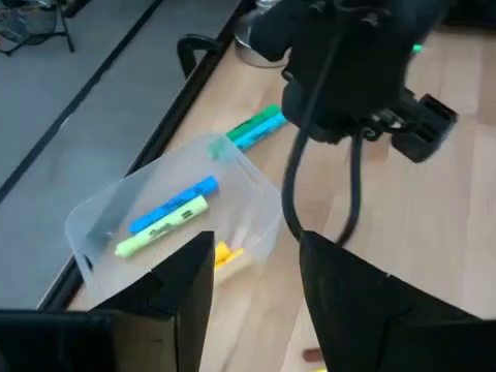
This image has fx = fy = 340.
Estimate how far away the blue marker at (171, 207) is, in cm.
40.7
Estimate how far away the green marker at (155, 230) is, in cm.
39.5
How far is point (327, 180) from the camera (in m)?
0.42
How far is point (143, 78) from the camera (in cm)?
202.4
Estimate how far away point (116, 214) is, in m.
0.40
